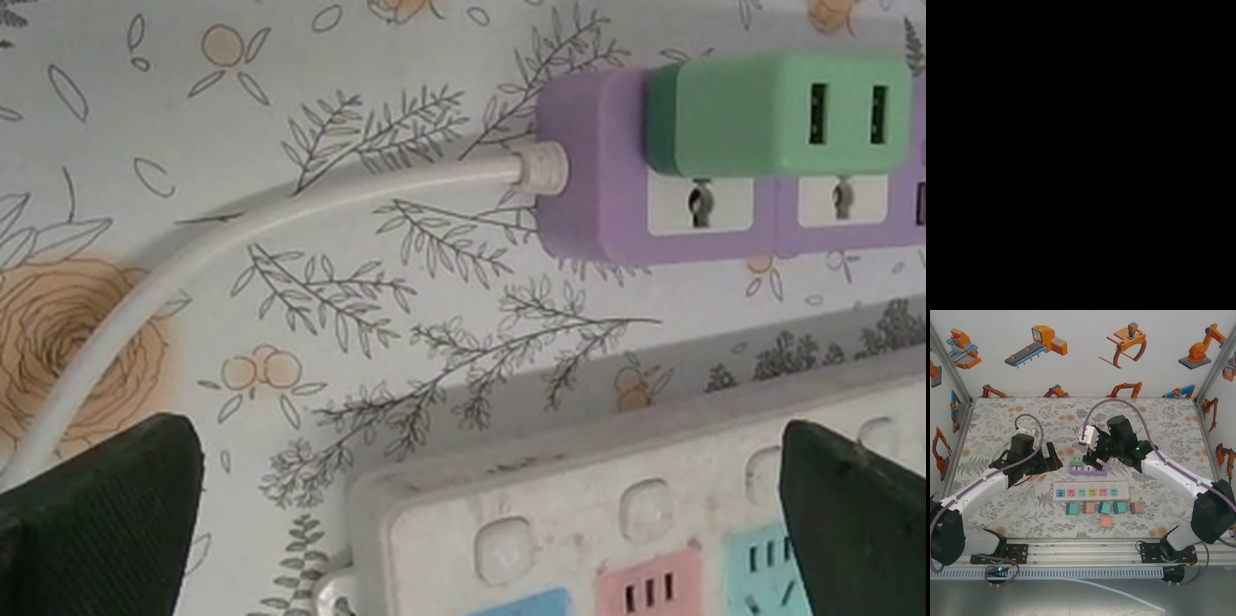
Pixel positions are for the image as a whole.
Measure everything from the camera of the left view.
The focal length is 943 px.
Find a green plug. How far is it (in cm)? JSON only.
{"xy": [779, 117], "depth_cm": 18.9}
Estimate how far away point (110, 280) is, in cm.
21.2
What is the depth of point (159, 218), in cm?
21.4
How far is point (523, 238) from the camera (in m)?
0.255
